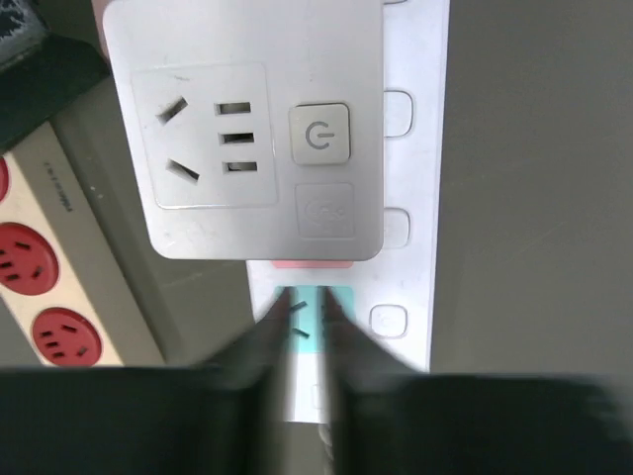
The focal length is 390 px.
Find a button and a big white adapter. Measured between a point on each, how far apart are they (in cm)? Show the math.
Button: at (319, 128), depth ~ 8.3 cm
Big white adapter: at (251, 98), depth ~ 8.3 cm
Gap in the image plane ~ 1.6 cm
Depth gap = 8.3 - 8.3 = 0.0 cm
Total distance = sqrt(gap in the image plane**2 + depth gap**2) = sqrt(1.6**2 + 0.0**2) = 1.6 cm
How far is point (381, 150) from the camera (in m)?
0.09
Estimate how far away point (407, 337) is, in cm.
16.8
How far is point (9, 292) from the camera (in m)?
0.19
